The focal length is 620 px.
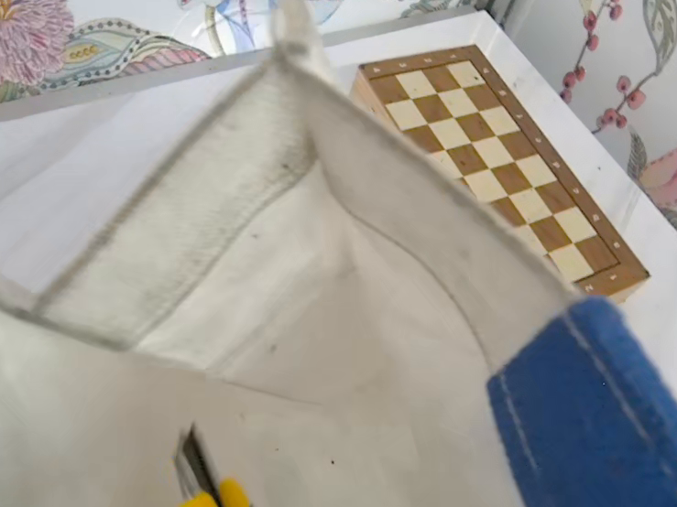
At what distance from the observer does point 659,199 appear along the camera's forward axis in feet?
1.971

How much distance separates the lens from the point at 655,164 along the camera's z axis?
1.960 ft

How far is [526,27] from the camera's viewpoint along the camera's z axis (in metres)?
0.682

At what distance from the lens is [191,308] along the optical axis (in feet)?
0.555

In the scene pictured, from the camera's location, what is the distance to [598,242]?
0.456 meters

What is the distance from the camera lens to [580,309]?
0.328ft
